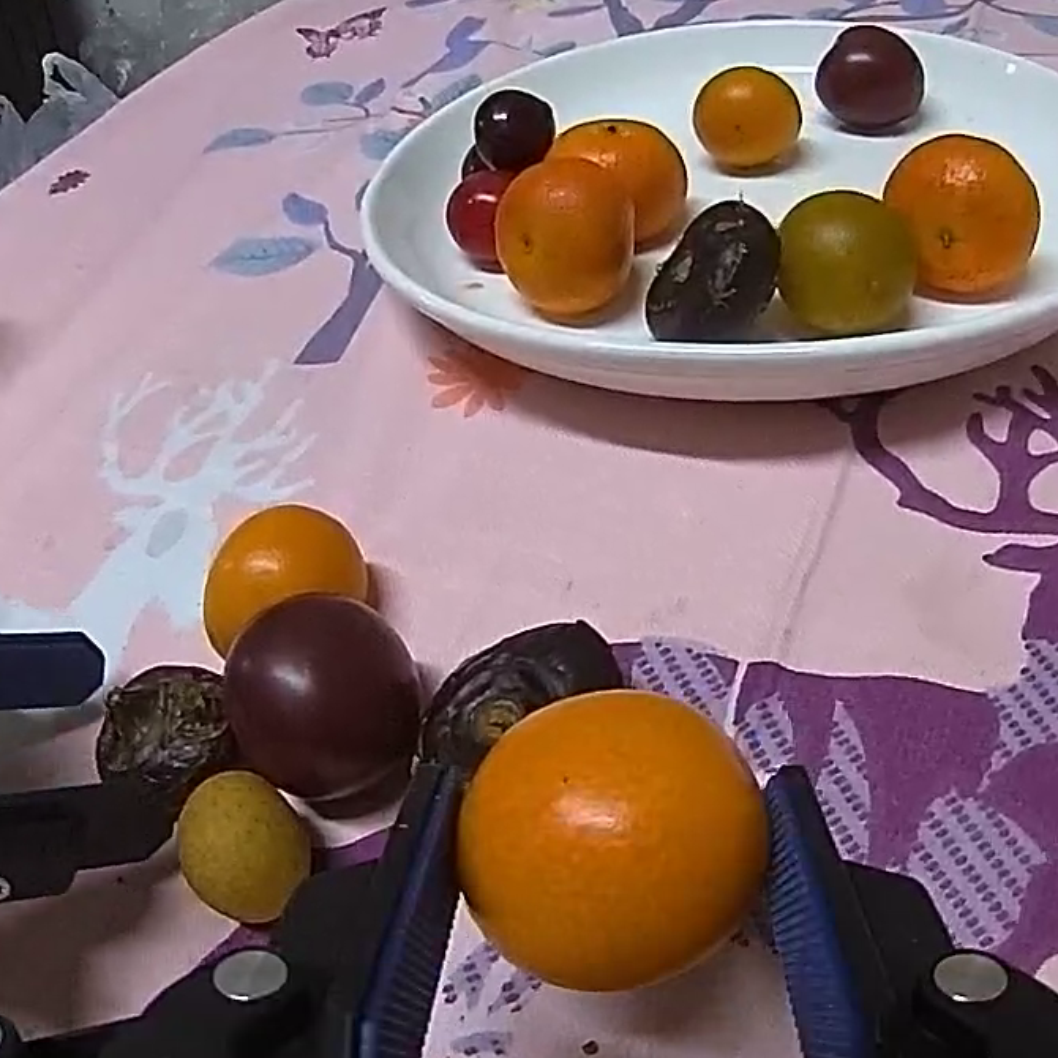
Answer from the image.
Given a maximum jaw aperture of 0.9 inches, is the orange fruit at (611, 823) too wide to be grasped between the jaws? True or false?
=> true
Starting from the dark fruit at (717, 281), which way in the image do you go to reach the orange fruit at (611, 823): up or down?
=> down
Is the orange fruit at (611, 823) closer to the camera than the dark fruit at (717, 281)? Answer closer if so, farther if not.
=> closer
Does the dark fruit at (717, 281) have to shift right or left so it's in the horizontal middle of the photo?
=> left
